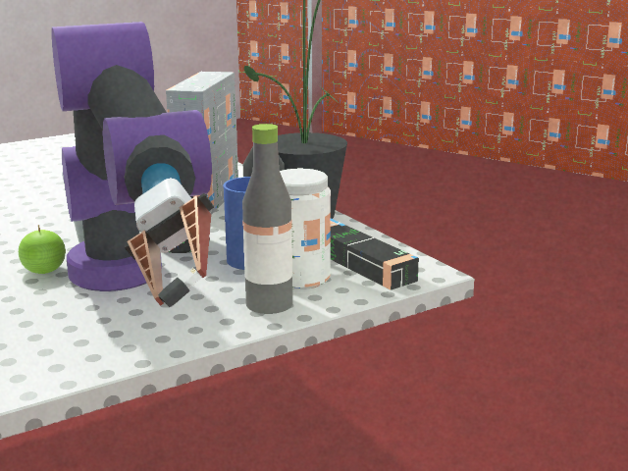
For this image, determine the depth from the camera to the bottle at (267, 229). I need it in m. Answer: ~1.032 m.
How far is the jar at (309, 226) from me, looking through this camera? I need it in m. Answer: ~1.104 m.
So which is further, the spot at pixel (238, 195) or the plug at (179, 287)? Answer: The spot at pixel (238, 195).
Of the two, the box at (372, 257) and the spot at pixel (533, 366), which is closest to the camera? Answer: The box at (372, 257).
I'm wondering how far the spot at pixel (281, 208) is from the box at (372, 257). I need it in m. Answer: ~0.182 m.
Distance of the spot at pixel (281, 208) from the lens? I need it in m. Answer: ~1.029 m.
